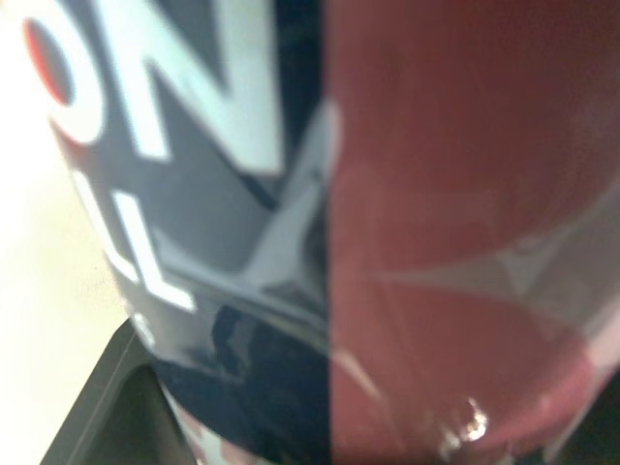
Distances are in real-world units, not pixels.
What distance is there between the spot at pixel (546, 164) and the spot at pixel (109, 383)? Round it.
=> About 7 centimeters.
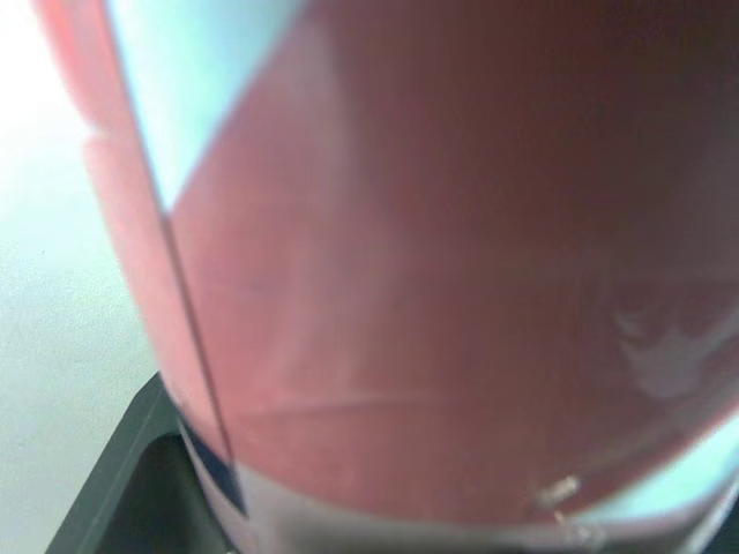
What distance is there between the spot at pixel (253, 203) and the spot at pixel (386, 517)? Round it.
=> About 6 centimeters.
